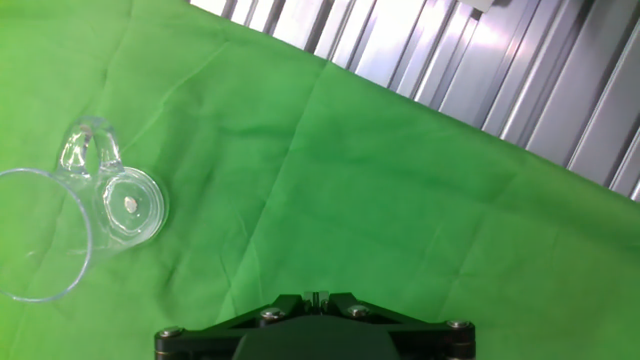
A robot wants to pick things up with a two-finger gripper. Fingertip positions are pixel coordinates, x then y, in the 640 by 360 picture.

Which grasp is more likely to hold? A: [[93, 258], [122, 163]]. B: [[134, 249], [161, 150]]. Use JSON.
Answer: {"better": "A", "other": "misses"}

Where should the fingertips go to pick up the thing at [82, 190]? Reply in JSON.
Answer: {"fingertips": [[55, 205], [64, 136]]}

